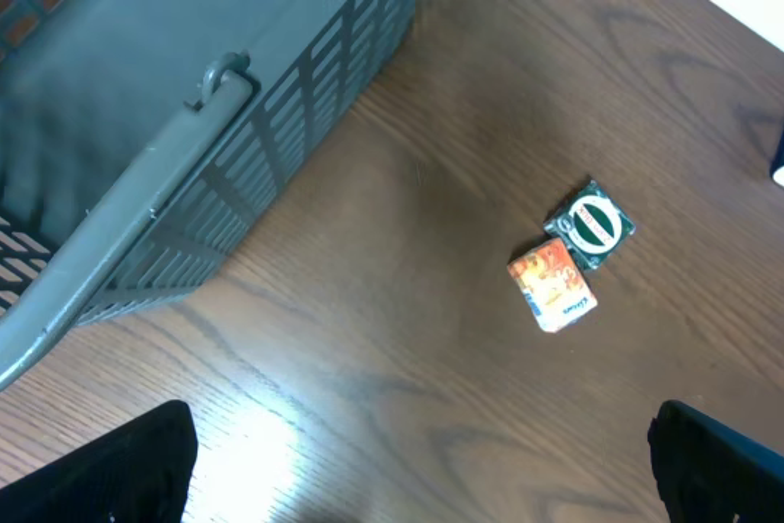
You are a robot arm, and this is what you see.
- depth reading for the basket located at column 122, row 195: 16.3 cm
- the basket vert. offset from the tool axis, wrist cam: 2.1 cm up
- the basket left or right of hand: left
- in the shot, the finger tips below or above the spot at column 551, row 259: below
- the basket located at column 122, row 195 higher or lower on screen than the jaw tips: higher
